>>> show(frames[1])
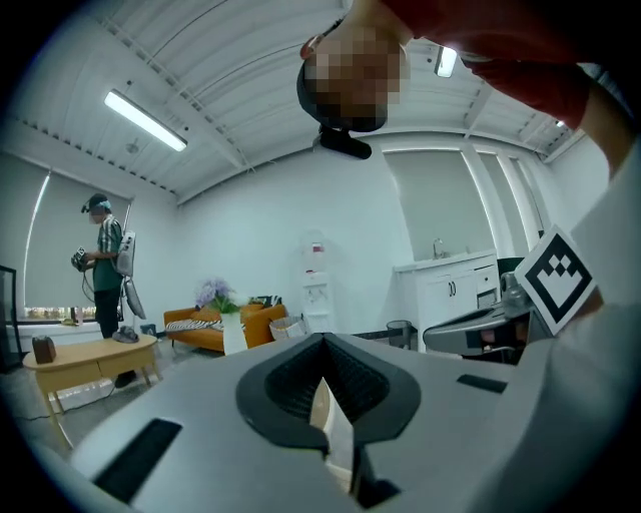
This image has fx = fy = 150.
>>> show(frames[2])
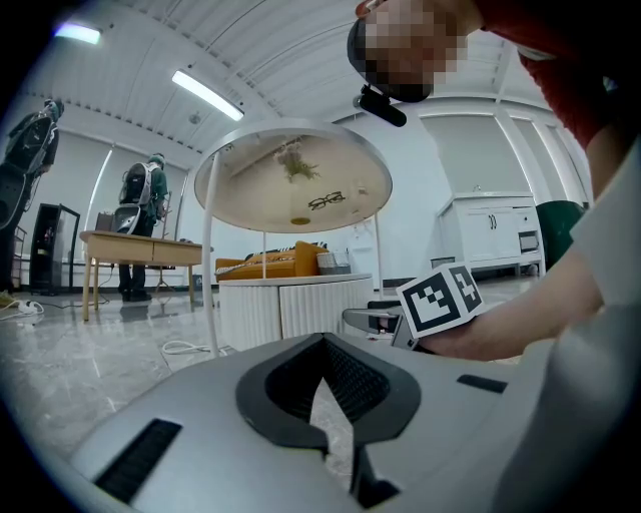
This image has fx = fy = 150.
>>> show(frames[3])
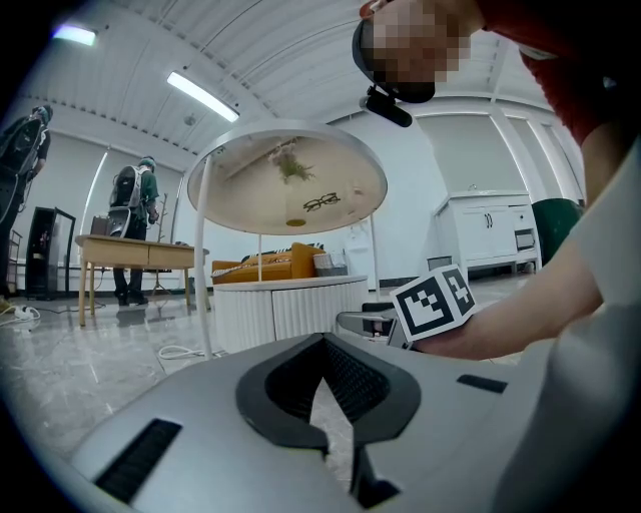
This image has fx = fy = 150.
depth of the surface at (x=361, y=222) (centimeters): 153
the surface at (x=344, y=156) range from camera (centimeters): 25
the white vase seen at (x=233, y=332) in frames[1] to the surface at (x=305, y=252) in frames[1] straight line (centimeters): 117
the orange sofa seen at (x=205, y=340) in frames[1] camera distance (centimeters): 127
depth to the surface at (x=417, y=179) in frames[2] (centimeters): 157
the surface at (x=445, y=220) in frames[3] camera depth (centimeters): 121
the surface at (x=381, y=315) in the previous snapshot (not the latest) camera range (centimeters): 19
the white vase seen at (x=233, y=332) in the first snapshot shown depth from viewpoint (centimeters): 48
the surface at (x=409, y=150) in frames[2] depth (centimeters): 162
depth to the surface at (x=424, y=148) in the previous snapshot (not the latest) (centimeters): 153
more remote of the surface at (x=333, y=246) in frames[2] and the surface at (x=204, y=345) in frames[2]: surface at (x=333, y=246) in frames[2]
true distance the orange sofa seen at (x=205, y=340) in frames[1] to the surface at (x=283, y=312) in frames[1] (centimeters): 94
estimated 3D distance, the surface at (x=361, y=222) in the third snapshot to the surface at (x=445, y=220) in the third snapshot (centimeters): 85
